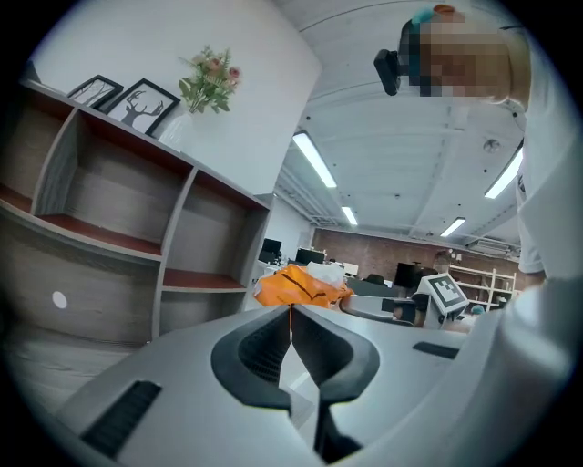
how far apart the point at column 341, row 248 and the point at column 352, row 140
[metres]
Answer: roughly 3.89 m
How far is it from the point at column 410, row 259 over to the point at column 332, row 199 in metres?
Answer: The distance is about 3.33 m.
Quick one: depth of the point at column 278, row 114 in metres?
Answer: About 0.58 m from the camera.
Find the depth of the point at column 332, row 199. [metres]
Answer: Roughly 3.80 m from the viewpoint.
Not the pixel distance, the real one: how far is the point at column 278, row 114 from the point at column 327, row 267 in metres?
Answer: 0.78 m or so.
Distance of the point at column 341, row 248 from the lens in metres?
Answer: Close to 4.99 m.
